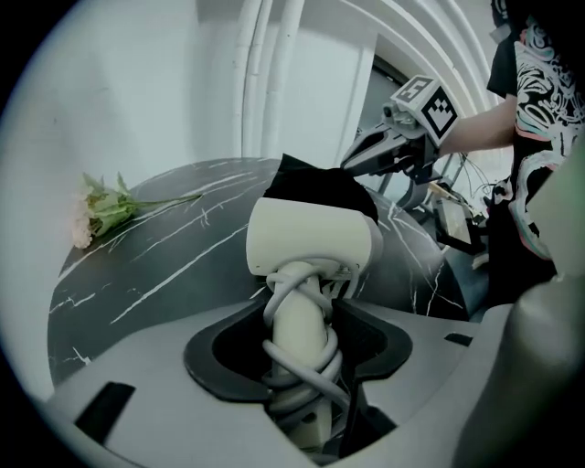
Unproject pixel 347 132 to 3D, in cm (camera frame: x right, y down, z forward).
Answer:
(39.6, -75.3, 85.6)

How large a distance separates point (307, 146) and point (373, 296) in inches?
39.44

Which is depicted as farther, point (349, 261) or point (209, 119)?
point (209, 119)

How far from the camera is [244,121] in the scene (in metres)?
0.534

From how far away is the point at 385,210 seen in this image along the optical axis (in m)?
0.313

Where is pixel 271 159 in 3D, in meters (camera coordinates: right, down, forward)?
(-0.090, -0.301, 0.514)

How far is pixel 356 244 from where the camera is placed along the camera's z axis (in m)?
0.119

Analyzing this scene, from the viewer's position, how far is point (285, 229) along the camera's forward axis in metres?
0.114

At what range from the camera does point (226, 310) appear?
0.268ft

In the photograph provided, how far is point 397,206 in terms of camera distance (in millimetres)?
360

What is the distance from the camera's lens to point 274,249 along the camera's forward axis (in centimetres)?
11.4

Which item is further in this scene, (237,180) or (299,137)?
(299,137)

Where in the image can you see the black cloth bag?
(306, 187)

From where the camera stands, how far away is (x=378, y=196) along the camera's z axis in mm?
383

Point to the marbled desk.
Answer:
[164, 266]

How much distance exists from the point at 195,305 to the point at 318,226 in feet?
0.439

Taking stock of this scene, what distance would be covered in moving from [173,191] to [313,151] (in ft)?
3.024

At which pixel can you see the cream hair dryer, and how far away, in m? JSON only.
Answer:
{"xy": [313, 240], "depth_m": 0.116}

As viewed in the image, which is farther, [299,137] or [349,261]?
[299,137]

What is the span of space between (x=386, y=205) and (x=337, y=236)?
1.070 feet
